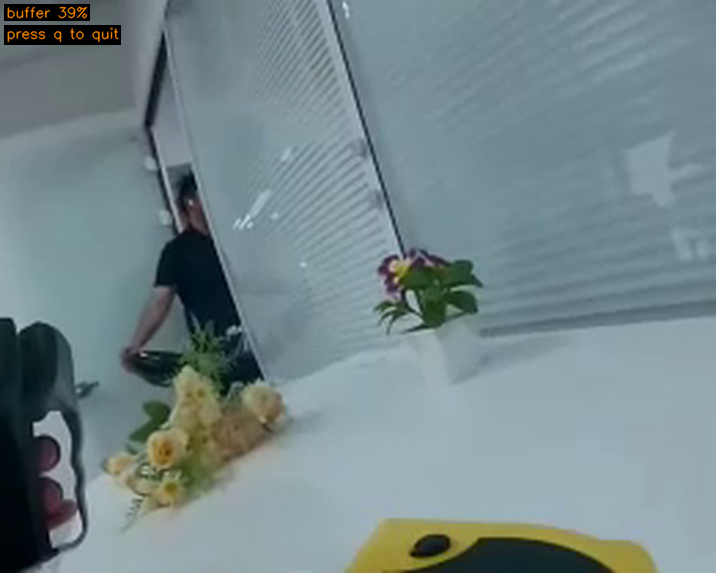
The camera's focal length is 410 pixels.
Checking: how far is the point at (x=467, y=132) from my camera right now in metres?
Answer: 0.582
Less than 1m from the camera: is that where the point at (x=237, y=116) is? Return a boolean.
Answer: false
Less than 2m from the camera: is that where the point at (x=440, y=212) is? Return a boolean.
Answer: true
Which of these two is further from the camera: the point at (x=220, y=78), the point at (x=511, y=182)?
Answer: point at (x=220, y=78)
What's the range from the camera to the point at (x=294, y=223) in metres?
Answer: 1.091
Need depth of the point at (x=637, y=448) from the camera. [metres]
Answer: 0.174
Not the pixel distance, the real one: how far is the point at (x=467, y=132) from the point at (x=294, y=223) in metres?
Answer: 0.597
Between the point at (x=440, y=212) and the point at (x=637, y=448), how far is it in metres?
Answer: 0.530
